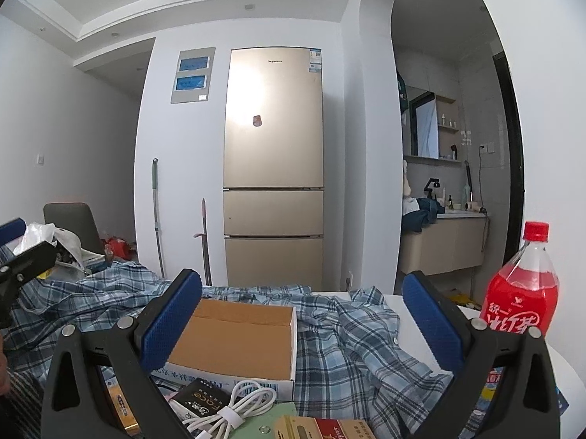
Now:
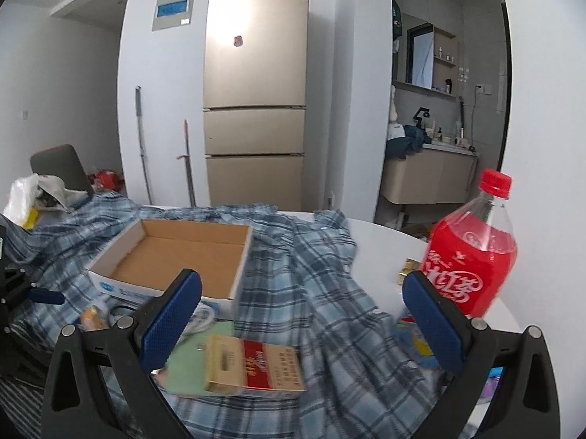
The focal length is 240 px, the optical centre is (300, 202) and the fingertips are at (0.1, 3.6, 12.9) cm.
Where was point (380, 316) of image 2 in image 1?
[439, 378]
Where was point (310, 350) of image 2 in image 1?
[382, 419]
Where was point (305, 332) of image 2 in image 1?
[371, 404]
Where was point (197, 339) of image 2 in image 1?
[258, 422]
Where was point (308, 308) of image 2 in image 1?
[367, 382]
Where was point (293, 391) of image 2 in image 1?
out of view
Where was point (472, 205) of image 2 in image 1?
[520, 254]
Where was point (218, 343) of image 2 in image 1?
[294, 425]
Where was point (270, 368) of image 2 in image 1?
out of view
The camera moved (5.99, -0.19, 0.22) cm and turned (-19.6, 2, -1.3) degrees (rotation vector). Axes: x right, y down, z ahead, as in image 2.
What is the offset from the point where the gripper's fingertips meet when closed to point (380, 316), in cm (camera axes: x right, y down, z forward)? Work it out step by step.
In image 1: (439, 378)
Lens distortion: too large to triangulate
Depth ≈ 26.4 cm
Right of the camera ≈ 10.2 cm
Down from the camera ≈ 14.4 cm
From the fingertips = (right, down, depth) - fingertips = (10.2, 14.4, 26.4) - (0.1, 3.6, 12.9) = (10.1, 10.8, 13.5) cm
Between the fingers? no
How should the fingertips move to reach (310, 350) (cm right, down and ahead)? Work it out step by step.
In image 1: (382, 419)
Lens distortion: too large to triangulate
Depth ≈ 21.6 cm
Right of the camera ≈ 1.1 cm
Down from the camera ≈ 15.4 cm
From the fingertips = (right, down, depth) - fingertips = (1.1, 15.4, 21.6) - (0.1, 3.6, 12.9) = (1.0, 11.8, 8.7) cm
Between the fingers? no
